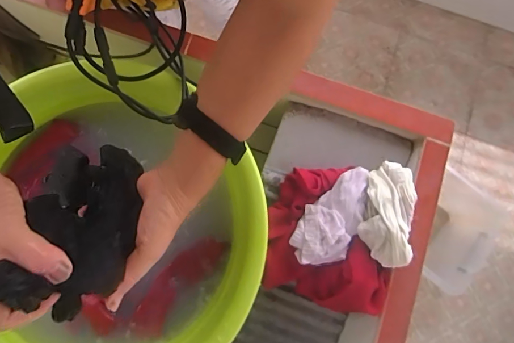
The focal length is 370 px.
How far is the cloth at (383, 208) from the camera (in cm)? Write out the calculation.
Endpoints: (390, 161), (383, 267)
Real size ≈ 12.9 cm
Apparent size = √((390 - 383)² + (267 - 161)²) = 106 px
Distance = focal length · real size / apparent size = 370 · 12.9 / 106 = 45.0 cm
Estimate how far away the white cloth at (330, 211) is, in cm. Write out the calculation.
Endpoints: (356, 167), (309, 264)
Real size ≈ 13.8 cm
Apparent size = √((356 - 309)² + (264 - 167)²) = 108 px
Distance = focal length · real size / apparent size = 370 · 13.8 / 108 = 47.3 cm
